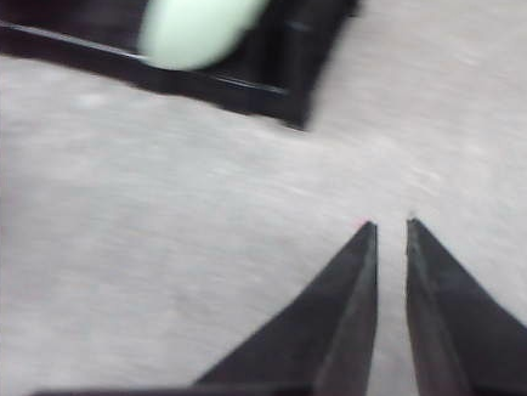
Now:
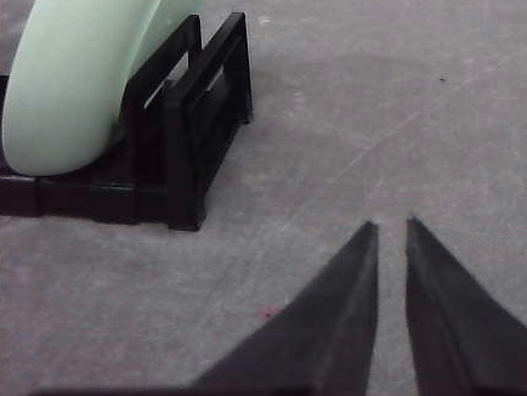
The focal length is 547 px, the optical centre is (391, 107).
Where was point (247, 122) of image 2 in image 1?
[354, 14]
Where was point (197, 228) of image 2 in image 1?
[305, 129]
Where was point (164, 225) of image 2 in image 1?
[277, 120]
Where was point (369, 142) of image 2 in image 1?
[473, 56]
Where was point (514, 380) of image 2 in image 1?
on the gripper
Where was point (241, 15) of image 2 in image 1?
out of view
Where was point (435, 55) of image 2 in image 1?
out of view
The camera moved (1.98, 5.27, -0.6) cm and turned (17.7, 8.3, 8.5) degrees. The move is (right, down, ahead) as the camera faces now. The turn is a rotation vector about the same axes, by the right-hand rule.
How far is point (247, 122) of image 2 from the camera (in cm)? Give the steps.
Match in image 1: (354, 14)
Lens distortion: small
Without the rotation = (354, 14) rotated by (-17.7, -8.3, -8.5) degrees = (272, 197)
Shift in y = 197 − 122 = 75 px
Pixels from centre = 197 − 107 = 90 px
Depth = (focal length × move down − pixels from centre × move ahead) / shift = (547 × 5.27 − 90 × (-0.6)) / 75 = (2882.69 − (-54)) / 75 = 2936.69 / 75 = 39.2 cm
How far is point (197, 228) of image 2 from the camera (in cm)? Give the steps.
Match in image 1: (305, 129)
Lens distortion: small
Without the rotation = (305, 129) rotated by (-17.7, -8.3, -8.5) degrees = (230, 330)
Shift in y = 330 − 228 = 102 px
Pixels from centre = 330 − 107 = 223 px
Depth = (focal length × move down − pixels from centre × move ahead) / shift = (547 × 5.27 − 223 × (-0.6)) / 102 = (2882.69 − (-133.8)) / 102 = 3016.49 / 102 = 29.6 cm
